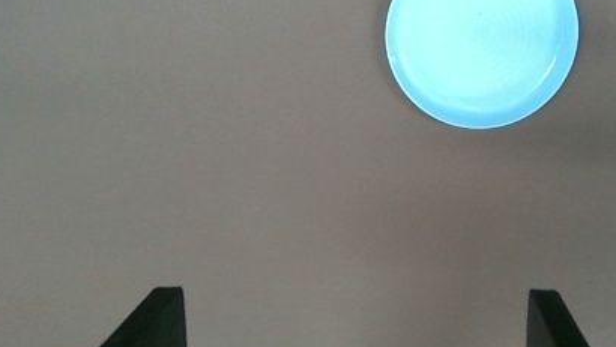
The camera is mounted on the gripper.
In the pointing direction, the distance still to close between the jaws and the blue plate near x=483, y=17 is 0.417 metres.
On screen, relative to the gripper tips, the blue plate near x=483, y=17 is higher.
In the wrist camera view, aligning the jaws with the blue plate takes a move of 0.098 metres right and 0.109 metres up.
